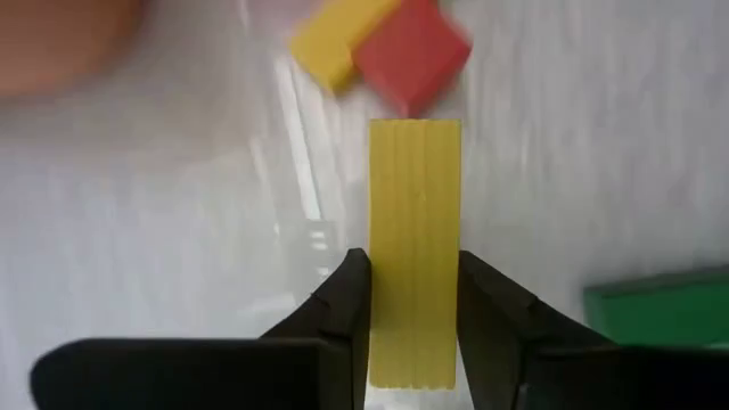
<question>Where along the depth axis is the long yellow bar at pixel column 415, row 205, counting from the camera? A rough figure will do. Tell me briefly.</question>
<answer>Approximately 0.09m.</answer>
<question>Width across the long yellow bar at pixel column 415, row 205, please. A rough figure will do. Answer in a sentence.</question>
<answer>I'd put it at 0.02m.</answer>
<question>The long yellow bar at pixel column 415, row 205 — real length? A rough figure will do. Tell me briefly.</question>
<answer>Best guess, 0.07m.</answer>
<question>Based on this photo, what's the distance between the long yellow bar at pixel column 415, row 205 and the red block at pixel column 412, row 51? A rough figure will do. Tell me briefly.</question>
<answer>Approximately 0.06m.</answer>
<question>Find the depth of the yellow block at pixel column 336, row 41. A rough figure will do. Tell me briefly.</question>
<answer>Depth: 0.13m.</answer>
